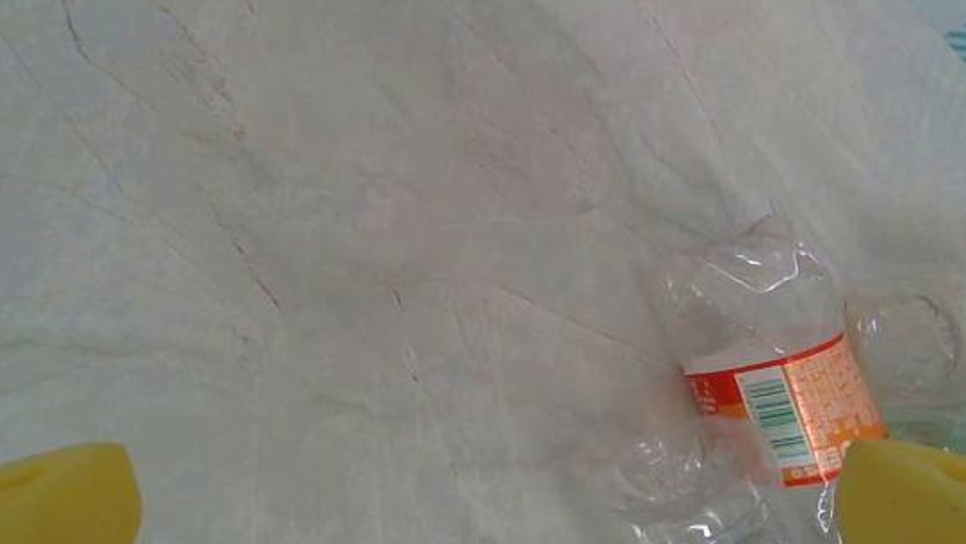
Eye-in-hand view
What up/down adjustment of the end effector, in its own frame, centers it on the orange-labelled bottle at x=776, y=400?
8.3 centimetres down

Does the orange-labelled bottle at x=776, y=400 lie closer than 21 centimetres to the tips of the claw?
Yep

